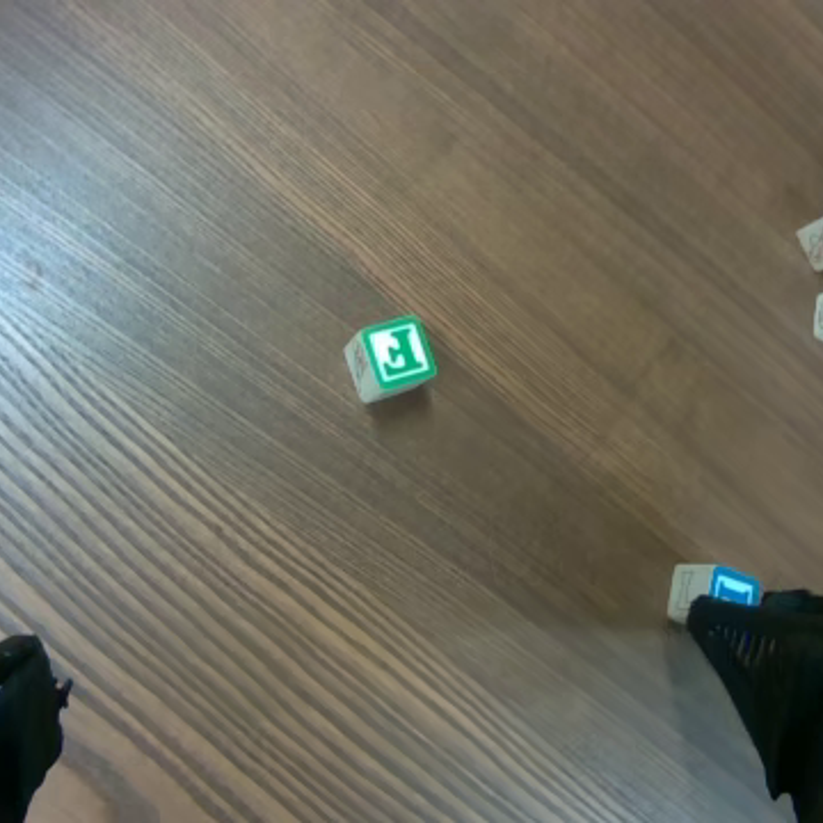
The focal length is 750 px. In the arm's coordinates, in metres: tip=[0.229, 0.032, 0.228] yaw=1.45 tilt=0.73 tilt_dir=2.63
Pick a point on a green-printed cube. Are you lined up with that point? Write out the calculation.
Green-printed cube: at (387, 350)
Going straight down, the gripper lands at: (232, 603)
Gap right in the image ~ 0.058 m
Gap up in the image ~ 0.110 m
Image right, in the arm's axes = (cos(yaw), sin(yaw)) = (cos(1.45), sin(1.45)) = (0.121, 0.993)
Image up, in the arm's axes = (-sin(yaw), cos(yaw)) = (-0.993, 0.121)
Move = gap right * image right + gap up * image up = 0.058 * (0.121, 0.993) + 0.110 * (-0.993, 0.121) = (-0.102, 0.071) m
Target = tip + move = (0.229, 0.032) + (-0.102, 0.071) = (0.127, 0.103) m
Length of the move = sqrt((-0.102)**2 + 0.071**2) = 0.124 m
Lined up (within 0.02 m)? 0.124 >= 0.02, so no
